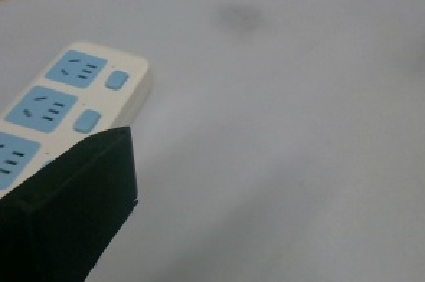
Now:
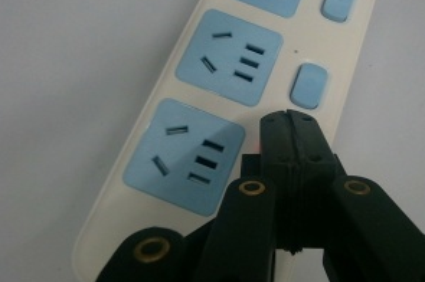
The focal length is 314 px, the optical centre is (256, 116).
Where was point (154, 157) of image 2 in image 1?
out of view
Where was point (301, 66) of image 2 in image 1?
[85, 111]
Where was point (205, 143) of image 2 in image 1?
[13, 152]
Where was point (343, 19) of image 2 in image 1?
[118, 87]
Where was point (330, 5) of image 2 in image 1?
[111, 81]
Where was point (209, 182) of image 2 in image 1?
[10, 172]
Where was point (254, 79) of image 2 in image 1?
[53, 119]
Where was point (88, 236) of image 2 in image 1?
out of view
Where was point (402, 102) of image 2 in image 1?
[171, 136]
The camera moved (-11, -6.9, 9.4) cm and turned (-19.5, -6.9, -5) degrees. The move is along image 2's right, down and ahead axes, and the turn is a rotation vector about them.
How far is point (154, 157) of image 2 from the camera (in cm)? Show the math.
In image 1: out of view, so can't triangulate
Estimated depth ≈ 11.0 cm
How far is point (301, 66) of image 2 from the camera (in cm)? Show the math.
In image 1: (85, 111)
Lens distortion: small
Corrected for the turn = (85, 111) rotated by (19.5, 6.9, 5) degrees = (127, -11)
Shift in x = 127 − 301 = -174 px
Pixels from centre = 127 − 256 = -129 px
Depth = (focal length × move right − pixels from centre × move ahead) / shift = (314 × (-11) − (-129) × 9.4) / (-174) = (-3454 − (-1212.6)) / (-174) = -2241.4 / (-174) = 12.9 cm
